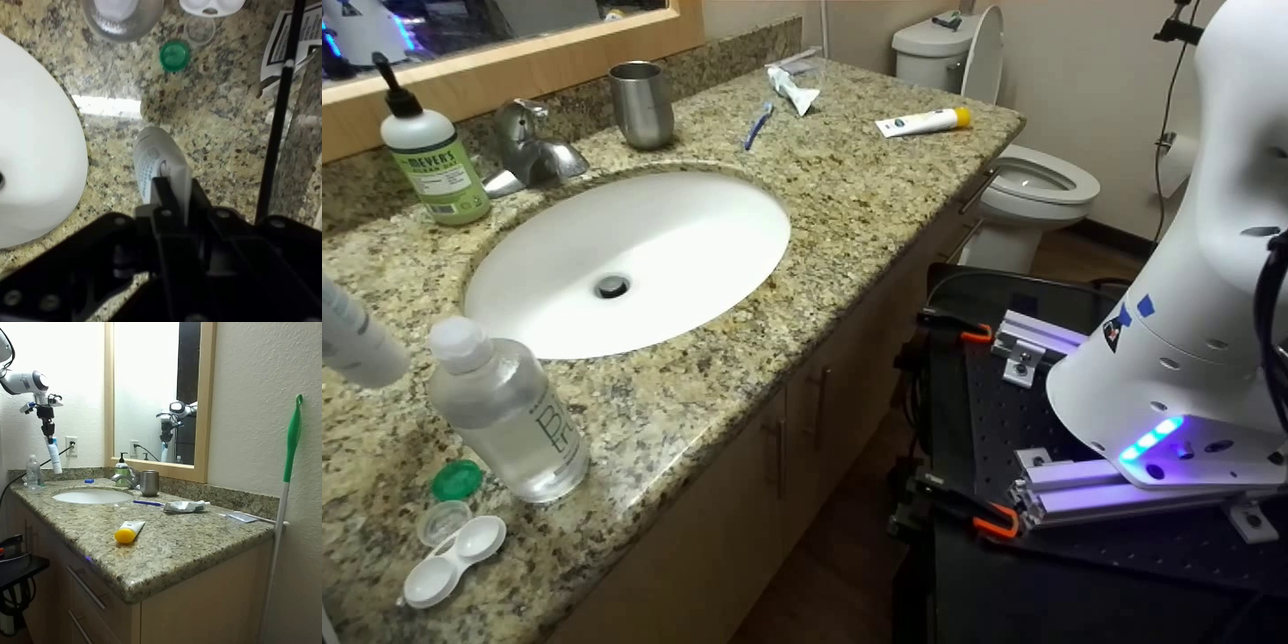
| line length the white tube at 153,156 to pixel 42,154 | 27 cm. |
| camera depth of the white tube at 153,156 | 18 cm. |
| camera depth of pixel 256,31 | 35 cm. |
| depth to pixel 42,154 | 41 cm. |
